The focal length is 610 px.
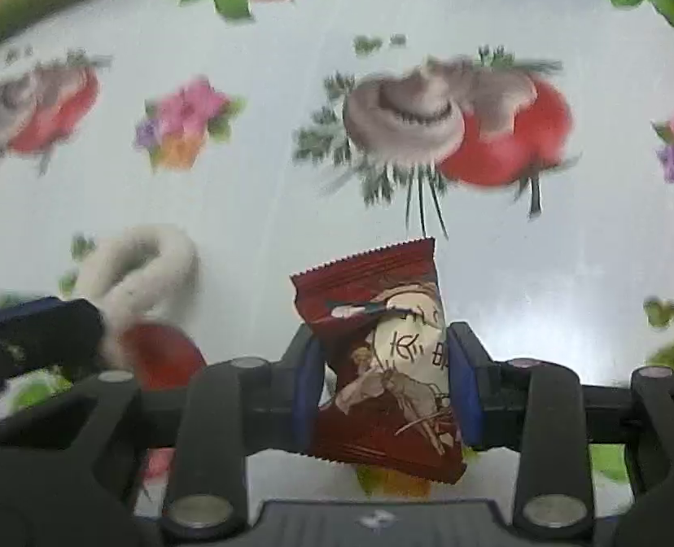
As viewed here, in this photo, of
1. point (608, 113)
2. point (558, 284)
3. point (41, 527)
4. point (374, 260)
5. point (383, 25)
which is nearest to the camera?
point (41, 527)

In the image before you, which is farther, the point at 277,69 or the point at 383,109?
the point at 277,69

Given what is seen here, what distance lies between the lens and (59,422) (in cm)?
8.8

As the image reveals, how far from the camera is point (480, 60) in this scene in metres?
0.266

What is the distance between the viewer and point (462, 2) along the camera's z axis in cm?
28.2

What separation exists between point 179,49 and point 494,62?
0.173 metres

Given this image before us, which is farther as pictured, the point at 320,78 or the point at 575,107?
the point at 320,78

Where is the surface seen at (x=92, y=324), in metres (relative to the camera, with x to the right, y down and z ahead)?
(-0.078, 0.018, 0.183)

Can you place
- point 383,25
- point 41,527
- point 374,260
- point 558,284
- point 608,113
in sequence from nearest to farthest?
point 41,527
point 374,260
point 558,284
point 608,113
point 383,25

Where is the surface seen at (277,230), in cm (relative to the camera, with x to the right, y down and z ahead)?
(-2.5, -1.8, 25.3)

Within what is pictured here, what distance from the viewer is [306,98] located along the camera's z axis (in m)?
0.278

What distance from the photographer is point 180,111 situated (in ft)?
0.964

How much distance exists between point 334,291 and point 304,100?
15.1 cm

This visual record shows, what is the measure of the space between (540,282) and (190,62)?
214 mm

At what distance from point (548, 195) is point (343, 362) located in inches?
5.09

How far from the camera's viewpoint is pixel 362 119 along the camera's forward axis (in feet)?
0.875

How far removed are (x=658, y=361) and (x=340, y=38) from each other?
0.212m

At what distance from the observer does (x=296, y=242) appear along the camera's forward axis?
24.9cm

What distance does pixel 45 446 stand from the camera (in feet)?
0.273

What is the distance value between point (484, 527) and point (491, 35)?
259 millimetres

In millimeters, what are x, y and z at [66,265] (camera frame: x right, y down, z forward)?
(-130, -1, 270)

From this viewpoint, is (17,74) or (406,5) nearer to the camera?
(406,5)

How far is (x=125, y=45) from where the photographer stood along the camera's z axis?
0.327 m
